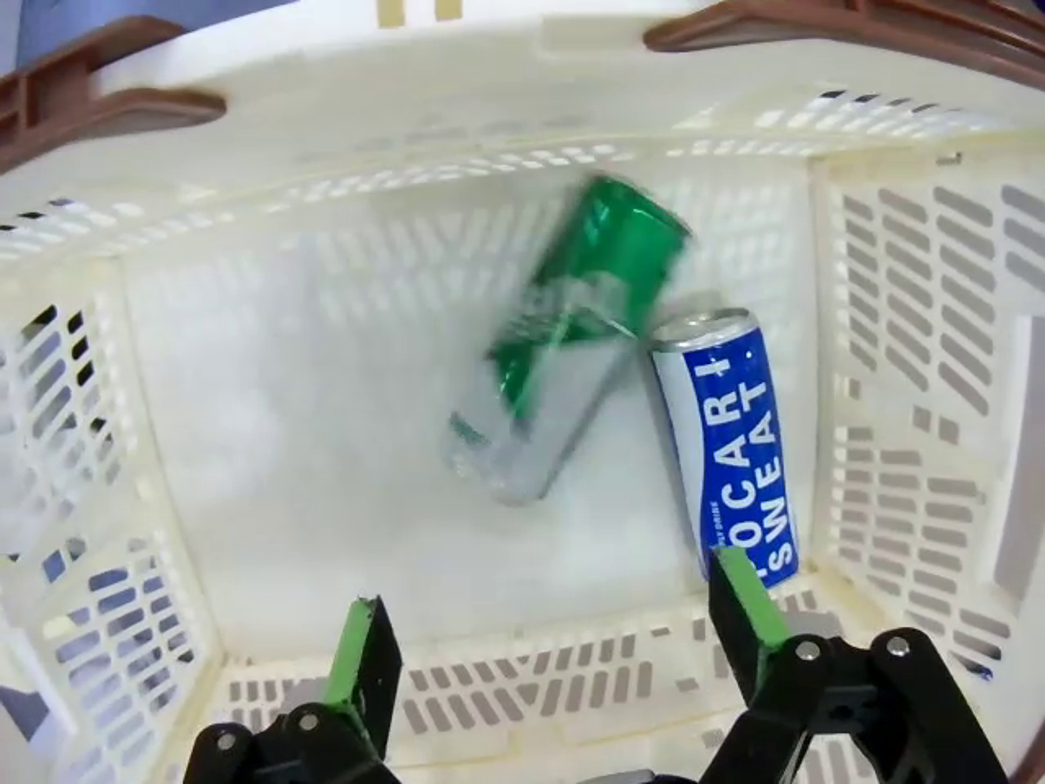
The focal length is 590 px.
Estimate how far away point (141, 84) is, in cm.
6.2
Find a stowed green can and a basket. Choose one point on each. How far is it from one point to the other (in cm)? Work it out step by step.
Stowed green can: at (578, 319), depth ≈ 23.3 cm
Basket: at (255, 298), depth ≈ 24.9 cm
Difference across the image ≈ 14.8 cm
Depth difference = 24.9 − 23.3 = 1.6 cm
Straight-line distance = √(difference across the image² + depth difference²) = √(14.8² + 1.6²) = 14.9 cm
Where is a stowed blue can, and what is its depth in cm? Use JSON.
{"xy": [709, 355], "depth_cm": 23.4}
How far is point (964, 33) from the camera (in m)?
0.062
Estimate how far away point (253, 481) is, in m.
0.275
